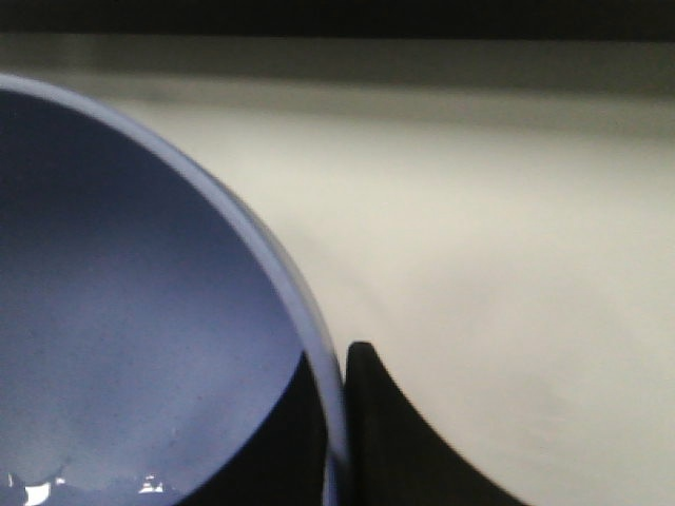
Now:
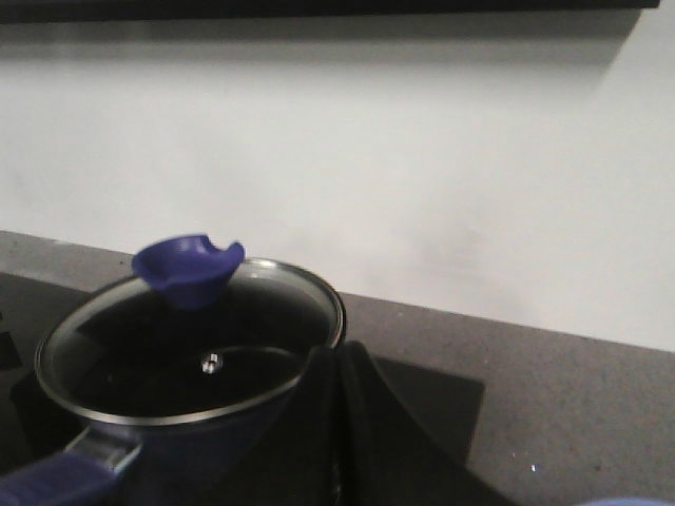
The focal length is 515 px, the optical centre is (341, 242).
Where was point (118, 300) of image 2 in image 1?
out of view
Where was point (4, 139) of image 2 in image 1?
out of view
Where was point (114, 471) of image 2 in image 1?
out of view
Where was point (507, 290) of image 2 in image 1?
[588, 477]
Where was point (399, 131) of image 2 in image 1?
[441, 232]
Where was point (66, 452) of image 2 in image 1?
out of view
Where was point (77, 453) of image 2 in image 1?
out of view
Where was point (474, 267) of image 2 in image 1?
[539, 437]
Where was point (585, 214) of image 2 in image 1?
out of view
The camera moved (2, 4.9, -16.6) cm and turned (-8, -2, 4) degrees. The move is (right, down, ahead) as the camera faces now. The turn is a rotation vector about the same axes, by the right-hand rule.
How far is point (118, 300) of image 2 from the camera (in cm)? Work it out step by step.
Same point in image 1: out of view, so can't triangulate
Depth by eye ≈ 33.0 cm
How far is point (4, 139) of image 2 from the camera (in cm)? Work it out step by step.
Same point in image 1: out of view, so can't triangulate
Depth by eye ≈ 72.6 cm
